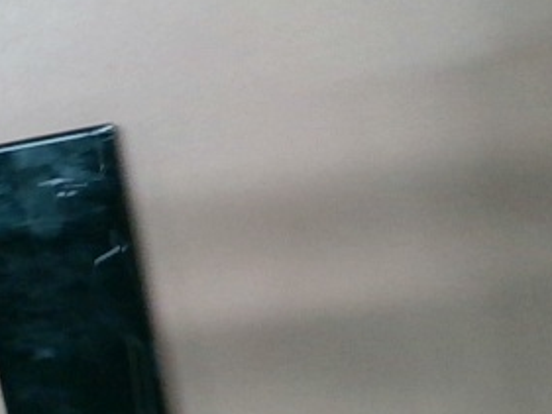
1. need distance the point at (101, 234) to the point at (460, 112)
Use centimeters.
16.7 cm
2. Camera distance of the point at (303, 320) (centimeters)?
35.4 cm
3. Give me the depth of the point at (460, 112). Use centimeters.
35.1 cm
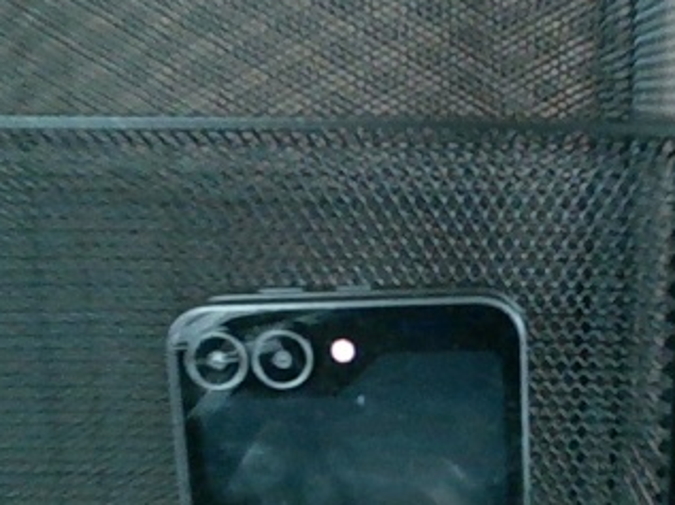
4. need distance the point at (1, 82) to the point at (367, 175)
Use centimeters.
13.3 cm
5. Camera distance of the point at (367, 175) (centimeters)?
29.0 cm
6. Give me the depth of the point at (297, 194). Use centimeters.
29.3 cm
